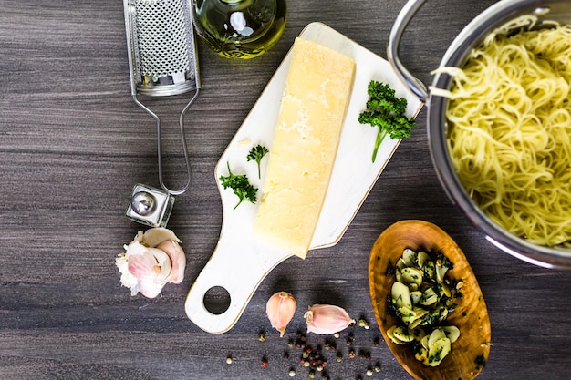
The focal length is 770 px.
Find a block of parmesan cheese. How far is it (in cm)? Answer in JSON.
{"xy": [305, 147], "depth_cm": 60.1}
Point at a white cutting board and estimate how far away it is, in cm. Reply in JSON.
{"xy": [341, 192], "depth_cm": 61.1}
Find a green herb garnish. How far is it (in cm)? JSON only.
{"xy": [386, 114], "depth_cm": 60.1}
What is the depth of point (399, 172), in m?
0.619
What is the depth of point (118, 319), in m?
0.635
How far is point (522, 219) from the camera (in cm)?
52.8
